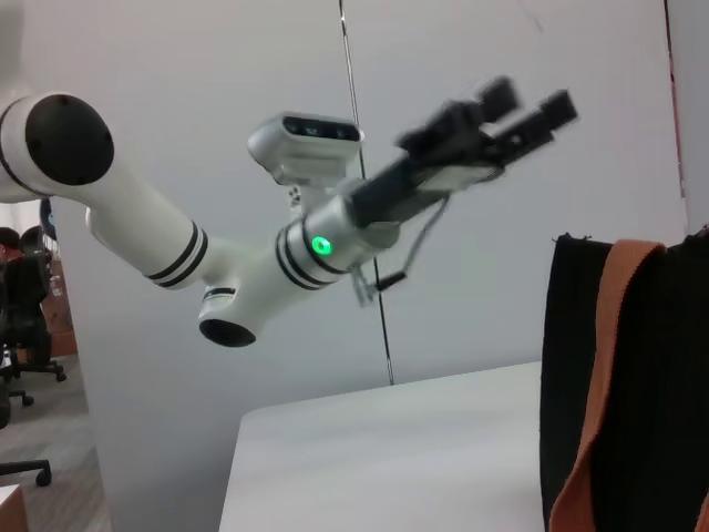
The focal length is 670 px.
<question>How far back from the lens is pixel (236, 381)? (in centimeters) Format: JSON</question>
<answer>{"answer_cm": 86}</answer>
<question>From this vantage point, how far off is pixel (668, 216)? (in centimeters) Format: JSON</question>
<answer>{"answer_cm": 86}</answer>
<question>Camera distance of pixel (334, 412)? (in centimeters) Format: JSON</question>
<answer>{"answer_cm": 78}</answer>
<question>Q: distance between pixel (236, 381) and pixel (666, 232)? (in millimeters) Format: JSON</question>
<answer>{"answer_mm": 583}</answer>
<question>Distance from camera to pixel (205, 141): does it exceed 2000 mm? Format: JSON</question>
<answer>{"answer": false}</answer>
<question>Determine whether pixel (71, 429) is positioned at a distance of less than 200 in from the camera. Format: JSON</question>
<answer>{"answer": true}</answer>
